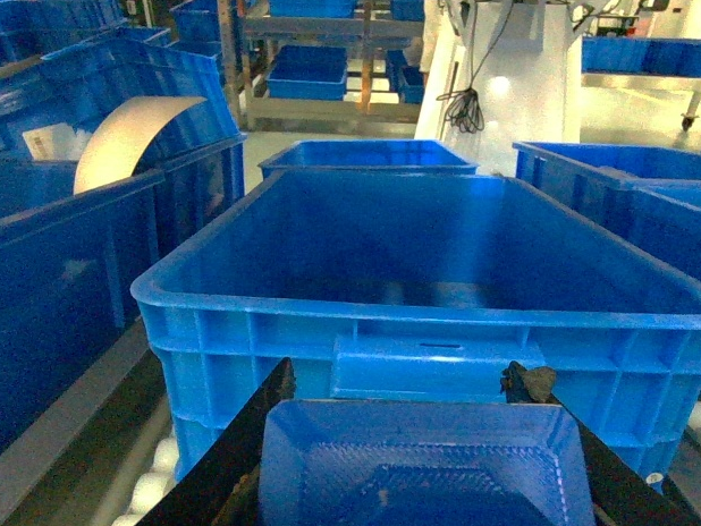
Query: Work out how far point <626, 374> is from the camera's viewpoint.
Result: 23.0 cm.
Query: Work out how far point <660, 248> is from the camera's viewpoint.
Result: 51.7 cm.
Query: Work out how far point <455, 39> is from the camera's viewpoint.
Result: 132.4 cm.
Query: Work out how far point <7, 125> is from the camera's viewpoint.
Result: 64.6 cm.
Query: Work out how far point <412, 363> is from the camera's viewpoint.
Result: 21.7 cm.
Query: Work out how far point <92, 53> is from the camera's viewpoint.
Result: 61.2 cm.
